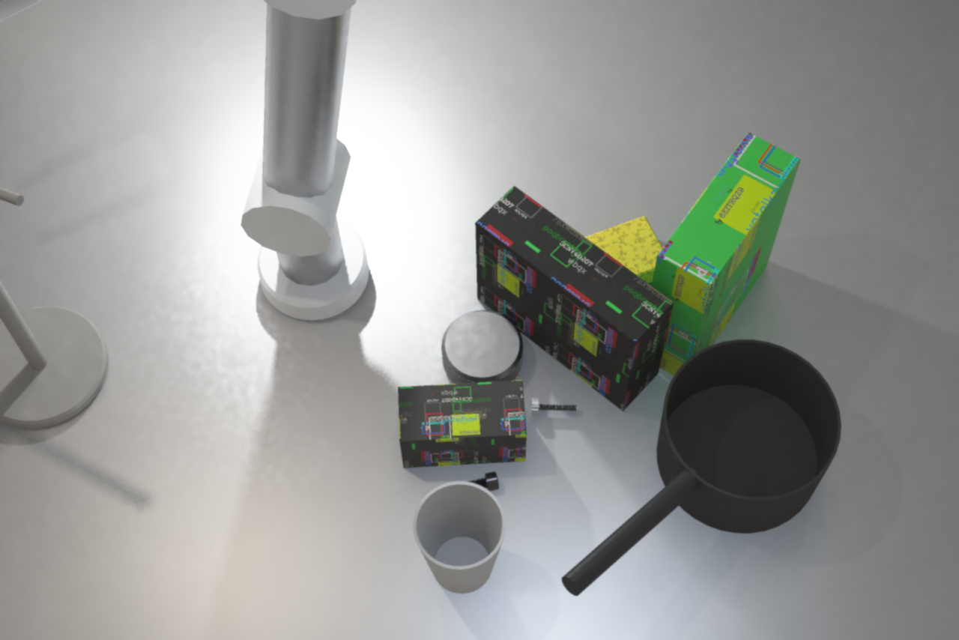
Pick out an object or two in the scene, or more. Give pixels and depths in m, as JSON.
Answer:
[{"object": "bolt", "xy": [549, 407], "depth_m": 1.493}, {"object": "box", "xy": [722, 246], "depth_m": 1.357}]

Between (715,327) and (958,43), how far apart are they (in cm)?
52.4

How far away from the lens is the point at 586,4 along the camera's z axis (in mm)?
1764

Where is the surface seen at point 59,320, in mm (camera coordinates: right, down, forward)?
(-447, 0, 1546)

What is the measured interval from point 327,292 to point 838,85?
2.140 feet

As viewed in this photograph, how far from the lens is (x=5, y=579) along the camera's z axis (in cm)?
142.4

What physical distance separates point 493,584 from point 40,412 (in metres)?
0.50

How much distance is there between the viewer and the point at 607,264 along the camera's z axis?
1.41m

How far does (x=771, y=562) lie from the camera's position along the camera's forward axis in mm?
1423

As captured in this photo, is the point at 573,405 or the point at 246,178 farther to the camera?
the point at 246,178

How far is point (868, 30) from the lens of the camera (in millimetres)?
1740

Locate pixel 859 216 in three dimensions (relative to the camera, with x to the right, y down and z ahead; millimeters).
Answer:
(422, -114, 1614)

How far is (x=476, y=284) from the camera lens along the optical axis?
154.1cm

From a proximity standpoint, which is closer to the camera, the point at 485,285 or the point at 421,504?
the point at 421,504

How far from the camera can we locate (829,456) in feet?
4.60

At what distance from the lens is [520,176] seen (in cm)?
164.5

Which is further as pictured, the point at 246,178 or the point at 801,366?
the point at 246,178

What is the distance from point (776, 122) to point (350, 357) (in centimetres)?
56.6
